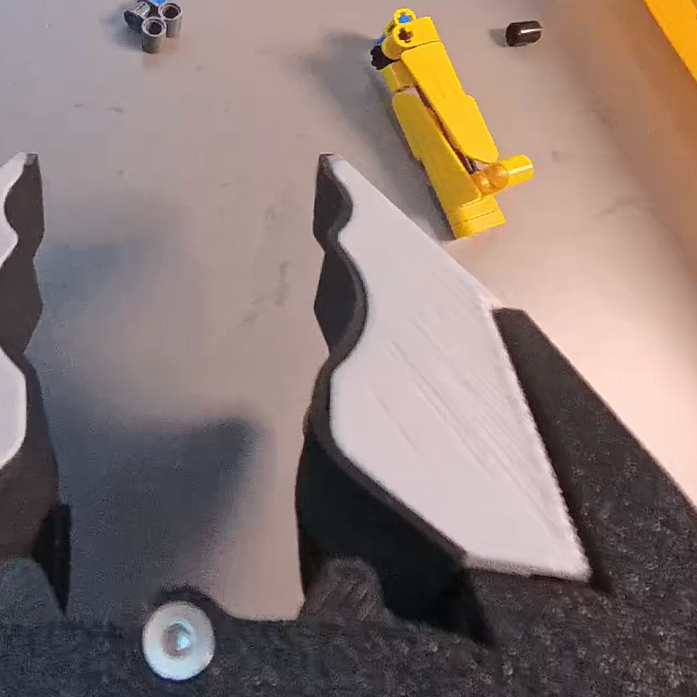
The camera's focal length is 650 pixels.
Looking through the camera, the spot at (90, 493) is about 14.9 cm away.
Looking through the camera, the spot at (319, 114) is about 19.2 cm away.
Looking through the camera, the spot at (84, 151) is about 16.3 cm away.
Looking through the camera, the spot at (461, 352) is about 9.2 cm away.
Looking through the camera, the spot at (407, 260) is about 10.6 cm away.
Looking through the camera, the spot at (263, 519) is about 16.4 cm away.
